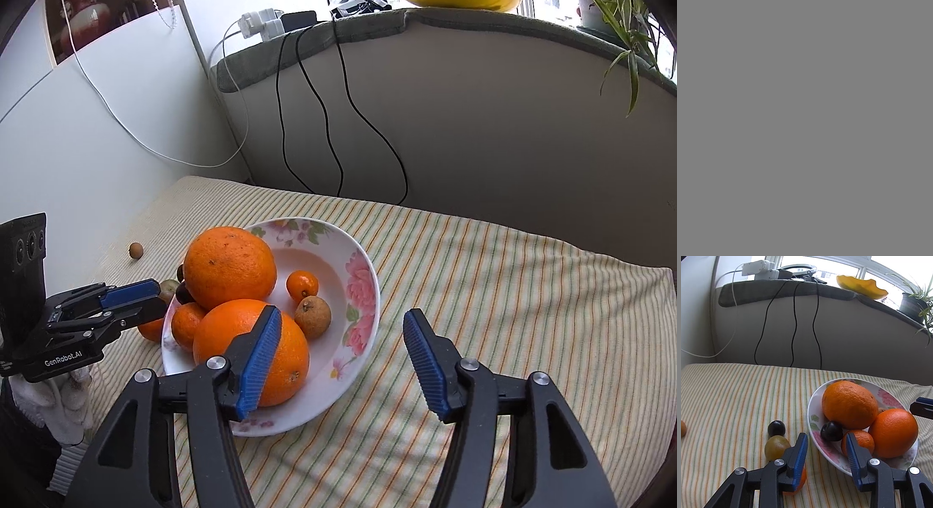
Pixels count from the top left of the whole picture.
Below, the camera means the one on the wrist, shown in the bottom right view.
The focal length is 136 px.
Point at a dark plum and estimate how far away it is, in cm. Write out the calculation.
Position in the image: (831, 431)
Opposite edges: (820, 431), (843, 431)
Apparent size = 843 - 820 = 23 px
Actual size ≈ 2.6 cm
Depth = focal length * actual size / apparent size = 136 * 2.6 / 23 = 15.4 cm
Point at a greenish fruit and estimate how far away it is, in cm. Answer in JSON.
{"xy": [775, 447], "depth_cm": 13.1}
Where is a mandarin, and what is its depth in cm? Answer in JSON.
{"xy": [862, 440], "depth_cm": 13.4}
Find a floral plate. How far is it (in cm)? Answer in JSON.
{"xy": [895, 462], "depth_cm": 15.1}
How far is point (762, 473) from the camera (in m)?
0.069
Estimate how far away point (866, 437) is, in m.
0.136
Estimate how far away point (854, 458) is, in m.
0.083
